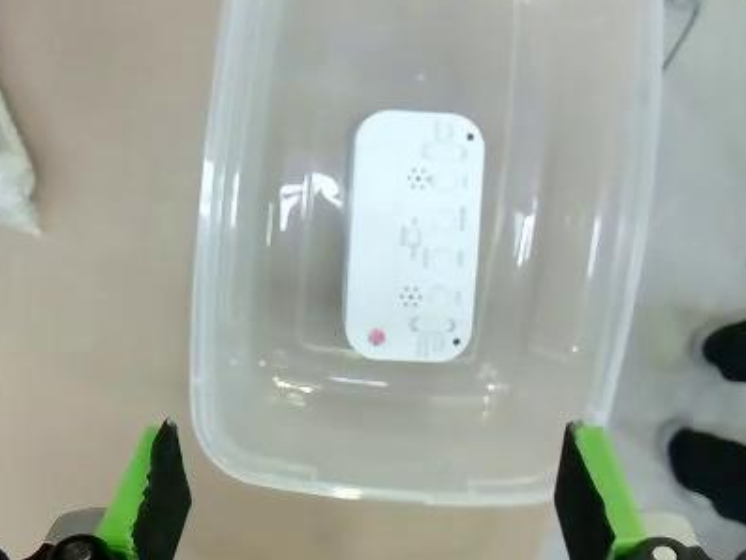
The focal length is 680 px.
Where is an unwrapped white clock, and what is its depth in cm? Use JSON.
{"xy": [414, 233], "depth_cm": 36.1}
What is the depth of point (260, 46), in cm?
34.7
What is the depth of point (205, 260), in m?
0.31
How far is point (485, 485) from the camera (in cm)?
31.6
